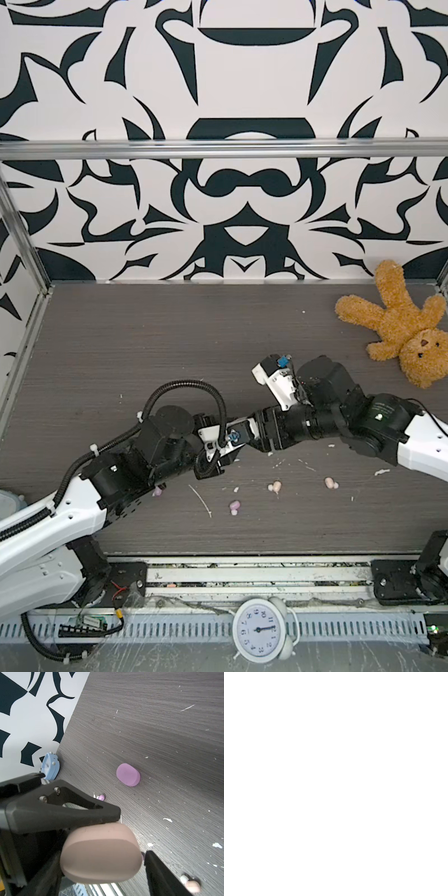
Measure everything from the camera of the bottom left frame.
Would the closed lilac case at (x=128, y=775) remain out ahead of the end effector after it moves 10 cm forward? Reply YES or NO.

YES

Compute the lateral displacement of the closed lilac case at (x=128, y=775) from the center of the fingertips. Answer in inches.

right by 2 in

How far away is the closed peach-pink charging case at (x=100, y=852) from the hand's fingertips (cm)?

1 cm

